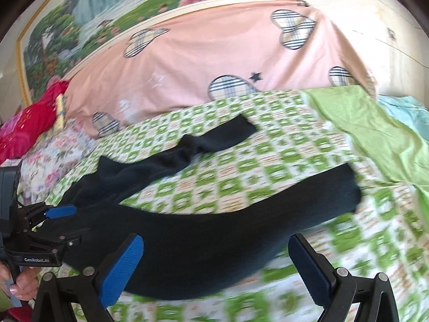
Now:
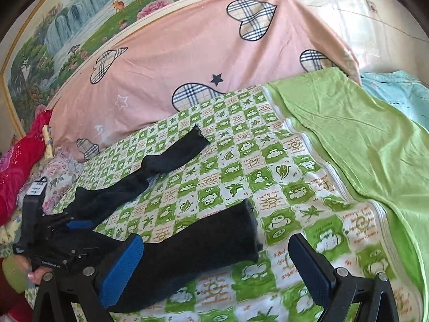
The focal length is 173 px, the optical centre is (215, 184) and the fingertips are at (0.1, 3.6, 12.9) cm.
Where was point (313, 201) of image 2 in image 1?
[365, 181]
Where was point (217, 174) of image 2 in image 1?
[276, 156]
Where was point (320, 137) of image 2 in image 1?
[357, 139]
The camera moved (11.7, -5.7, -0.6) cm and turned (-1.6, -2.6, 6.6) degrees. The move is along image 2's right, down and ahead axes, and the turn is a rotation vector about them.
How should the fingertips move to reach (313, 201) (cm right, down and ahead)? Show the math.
In image 1: (365, 181)
Lens distortion: too large to triangulate
Estimated depth ~ 18.3 cm
Right of the camera ~ 11.7 cm
Down from the camera ~ 2.0 cm
Offset = (right, down, depth) - fingertips = (11.7, 2.0, 18.3) - (0.1, 3.6, 12.9) = (11.6, -1.6, 5.4) cm
Is that point where the fingertips would close? no
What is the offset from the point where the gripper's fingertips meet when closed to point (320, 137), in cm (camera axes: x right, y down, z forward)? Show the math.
In image 1: (357, 139)
Lens distortion: too large to triangulate
Estimated depth ~ 25.7 cm
Right of the camera ~ 18.6 cm
Down from the camera ~ -8.4 cm
Offset = (right, down, depth) - fingertips = (18.6, -8.4, 25.7) - (0.1, 3.6, 12.9) = (18.5, -12.0, 12.8) cm
Is that point where the fingertips would close? no
